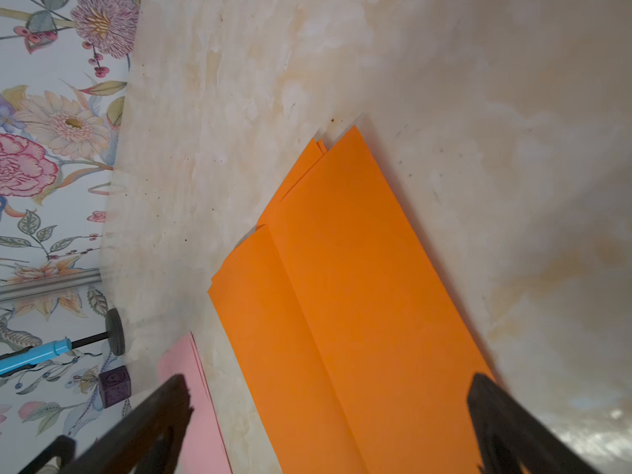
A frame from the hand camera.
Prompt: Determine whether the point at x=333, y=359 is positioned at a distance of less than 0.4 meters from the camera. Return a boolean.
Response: True

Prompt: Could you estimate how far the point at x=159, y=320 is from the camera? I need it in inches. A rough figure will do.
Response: About 19 inches.

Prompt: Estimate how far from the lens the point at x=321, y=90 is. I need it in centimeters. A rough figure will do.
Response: It's roughly 18 centimeters from the lens.

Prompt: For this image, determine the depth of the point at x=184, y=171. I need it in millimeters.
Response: Maybe 348 millimeters.

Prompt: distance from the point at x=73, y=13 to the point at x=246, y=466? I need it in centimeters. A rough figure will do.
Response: About 56 centimeters, straight-line.

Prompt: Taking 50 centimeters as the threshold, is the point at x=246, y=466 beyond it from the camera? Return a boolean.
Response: False

